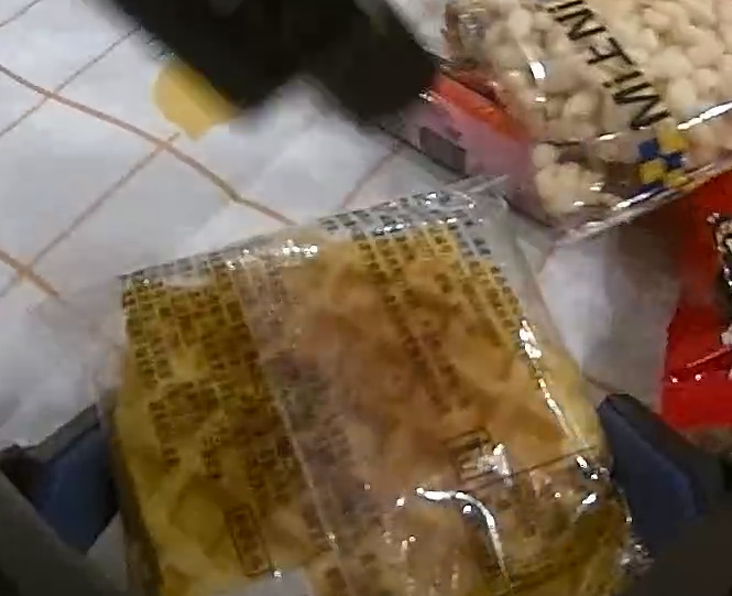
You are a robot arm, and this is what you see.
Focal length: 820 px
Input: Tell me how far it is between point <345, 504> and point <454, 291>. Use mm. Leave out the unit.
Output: 37
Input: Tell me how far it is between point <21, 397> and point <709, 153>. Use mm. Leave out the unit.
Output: 147
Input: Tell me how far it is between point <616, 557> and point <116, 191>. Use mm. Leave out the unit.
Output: 140
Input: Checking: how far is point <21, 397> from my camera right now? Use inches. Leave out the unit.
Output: 6
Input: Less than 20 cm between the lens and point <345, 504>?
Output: Yep.
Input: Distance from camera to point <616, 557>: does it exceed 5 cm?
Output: Yep.
